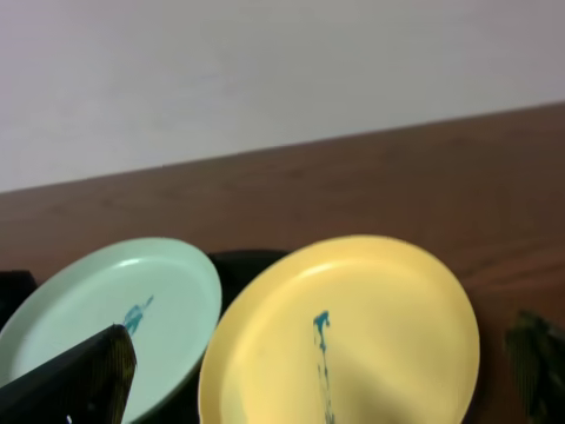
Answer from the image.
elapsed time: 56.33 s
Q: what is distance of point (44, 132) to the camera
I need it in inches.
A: roughly 26.9 inches
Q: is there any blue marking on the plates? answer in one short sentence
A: yes, there are blue marks on them.
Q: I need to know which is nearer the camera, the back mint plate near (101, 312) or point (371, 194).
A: the back mint plate near (101, 312)
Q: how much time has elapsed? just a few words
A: 56.33 seconds
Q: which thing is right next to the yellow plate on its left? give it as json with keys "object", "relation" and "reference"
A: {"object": "mint green plate", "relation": "next to", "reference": "yellow plate"}
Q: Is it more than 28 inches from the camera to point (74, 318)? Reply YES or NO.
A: NO
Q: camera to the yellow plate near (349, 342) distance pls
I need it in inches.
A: roughly 9.9 inches
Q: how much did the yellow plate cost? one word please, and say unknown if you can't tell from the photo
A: unknown
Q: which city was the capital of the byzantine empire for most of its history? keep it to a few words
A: constantinople
